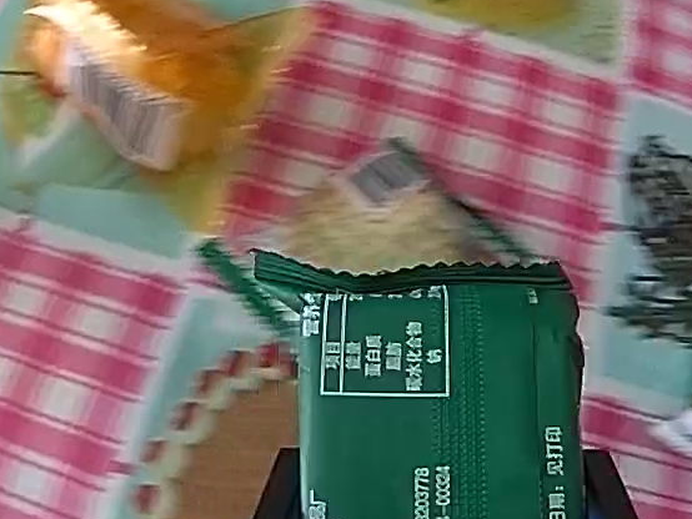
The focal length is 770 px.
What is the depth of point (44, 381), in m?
0.20
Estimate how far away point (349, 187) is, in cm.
22.9
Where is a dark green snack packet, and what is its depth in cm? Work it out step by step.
Position in the image: (442, 484)
Opposite edges: (304, 506), (582, 489)
Apparent span = sqrt((582 - 304)^2 + (506 - 489)^2) = 279 px
Physical span ≈ 3.9 cm
Distance from the camera = focal length * physical span / apparent span = 770 * 3.9 / 279 = 10.8 cm
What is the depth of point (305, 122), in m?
0.26
